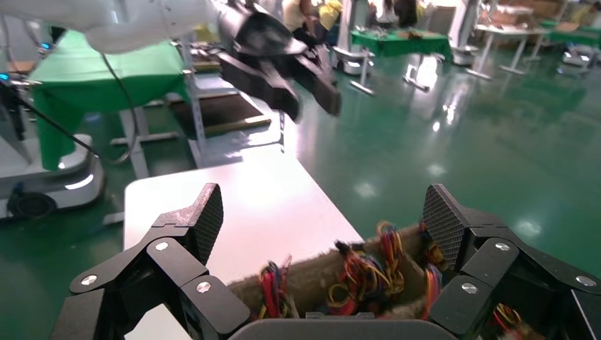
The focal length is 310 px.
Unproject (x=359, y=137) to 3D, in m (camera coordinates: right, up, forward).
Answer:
(0.509, 0.319, 2.758)

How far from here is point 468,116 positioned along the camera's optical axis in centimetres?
316.4

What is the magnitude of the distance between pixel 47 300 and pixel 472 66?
5518 mm

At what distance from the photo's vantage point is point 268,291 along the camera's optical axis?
0.351 metres

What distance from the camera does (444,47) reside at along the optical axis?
3321mm

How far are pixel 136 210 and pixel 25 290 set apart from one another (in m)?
1.055

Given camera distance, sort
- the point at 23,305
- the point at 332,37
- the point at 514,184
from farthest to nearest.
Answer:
1. the point at 332,37
2. the point at 514,184
3. the point at 23,305

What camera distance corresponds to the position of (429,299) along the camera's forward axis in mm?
381

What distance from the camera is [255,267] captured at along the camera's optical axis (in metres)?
0.720

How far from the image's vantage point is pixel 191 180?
3.313 feet

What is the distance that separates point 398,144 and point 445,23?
316.1 centimetres

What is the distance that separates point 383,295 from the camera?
0.417 meters

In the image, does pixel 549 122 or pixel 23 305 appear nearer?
pixel 23 305

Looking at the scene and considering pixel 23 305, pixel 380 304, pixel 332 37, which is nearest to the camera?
pixel 380 304

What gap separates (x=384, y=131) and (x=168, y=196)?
90.60 inches

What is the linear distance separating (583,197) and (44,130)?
123.95 inches

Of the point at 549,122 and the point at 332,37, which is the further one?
the point at 332,37

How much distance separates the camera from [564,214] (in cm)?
195.3

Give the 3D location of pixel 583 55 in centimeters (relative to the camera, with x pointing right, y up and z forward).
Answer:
(446.4, 187.5, 486.8)

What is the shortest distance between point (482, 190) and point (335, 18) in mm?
3216

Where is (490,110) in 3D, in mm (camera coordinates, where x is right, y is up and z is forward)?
(2032, 677, 3311)

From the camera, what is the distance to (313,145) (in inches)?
103.96
